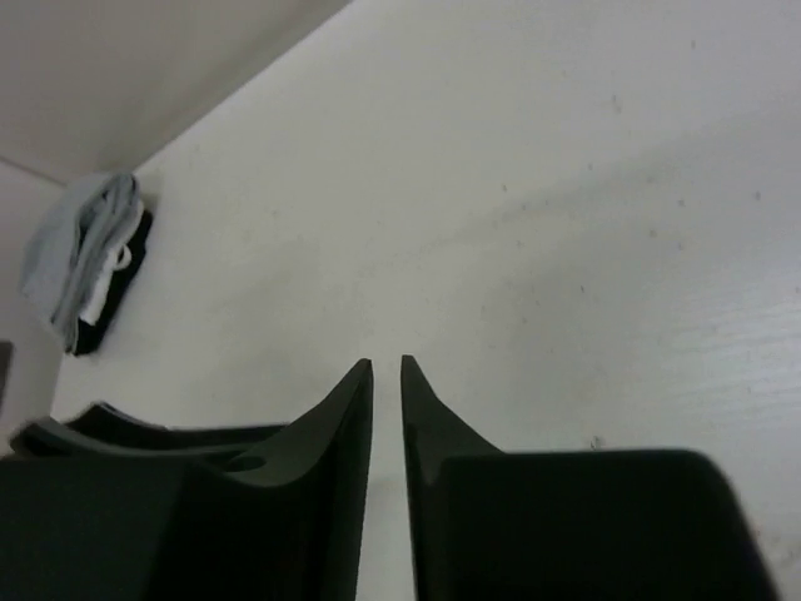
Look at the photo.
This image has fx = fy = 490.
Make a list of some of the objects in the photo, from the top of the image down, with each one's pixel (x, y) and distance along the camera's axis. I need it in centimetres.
folded gray cloth: [64, 258], 57.7 cm
black cloth: [89, 337], 59.6 cm

